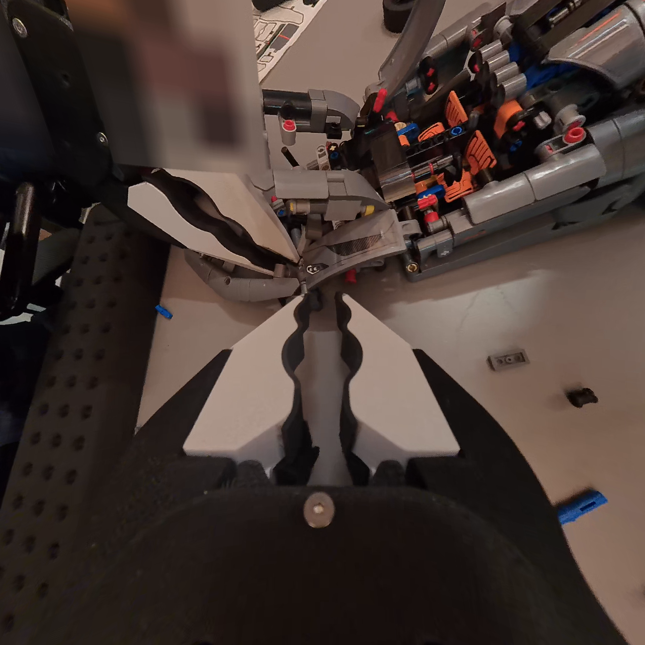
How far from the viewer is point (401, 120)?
0.151 metres

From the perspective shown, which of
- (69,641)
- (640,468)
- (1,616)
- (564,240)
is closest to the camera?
(69,641)

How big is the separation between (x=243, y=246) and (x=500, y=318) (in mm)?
154

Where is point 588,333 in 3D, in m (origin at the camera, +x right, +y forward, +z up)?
(0.131, 0.134, -0.005)

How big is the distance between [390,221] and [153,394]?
0.692 feet

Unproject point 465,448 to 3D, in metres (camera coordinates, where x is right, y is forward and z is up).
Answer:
(0.034, 0.064, -0.030)

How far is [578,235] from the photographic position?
5.74 inches

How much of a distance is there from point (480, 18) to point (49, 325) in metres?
0.444

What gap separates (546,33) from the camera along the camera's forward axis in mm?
109

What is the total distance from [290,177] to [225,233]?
0.062 m

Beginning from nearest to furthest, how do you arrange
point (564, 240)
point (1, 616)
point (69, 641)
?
point (69, 641) → point (564, 240) → point (1, 616)

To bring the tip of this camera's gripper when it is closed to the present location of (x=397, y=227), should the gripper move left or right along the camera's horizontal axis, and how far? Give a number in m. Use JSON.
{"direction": "right", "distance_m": 0.035}

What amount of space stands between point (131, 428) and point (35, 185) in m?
0.232

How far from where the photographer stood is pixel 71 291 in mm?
241

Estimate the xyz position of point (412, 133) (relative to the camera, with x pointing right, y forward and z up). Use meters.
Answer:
(0.048, 0.144, 0.100)

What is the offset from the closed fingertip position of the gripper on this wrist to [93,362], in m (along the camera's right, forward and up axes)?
(-0.178, 0.058, -0.046)

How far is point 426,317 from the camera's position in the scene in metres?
0.160

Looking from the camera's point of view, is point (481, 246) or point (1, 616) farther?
point (1, 616)

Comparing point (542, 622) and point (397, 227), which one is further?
point (397, 227)

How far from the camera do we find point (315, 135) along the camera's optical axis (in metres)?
0.226

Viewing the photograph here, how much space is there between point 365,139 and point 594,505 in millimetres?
198

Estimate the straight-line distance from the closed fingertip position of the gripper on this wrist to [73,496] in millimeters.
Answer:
219

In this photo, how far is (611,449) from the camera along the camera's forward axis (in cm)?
12.0

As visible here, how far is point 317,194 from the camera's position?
119mm

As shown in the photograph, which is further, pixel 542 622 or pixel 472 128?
pixel 472 128

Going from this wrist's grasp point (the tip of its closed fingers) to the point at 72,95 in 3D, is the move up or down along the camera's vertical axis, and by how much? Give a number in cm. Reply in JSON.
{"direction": "up", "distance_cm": 9.1}

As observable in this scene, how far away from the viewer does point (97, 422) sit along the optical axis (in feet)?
0.640
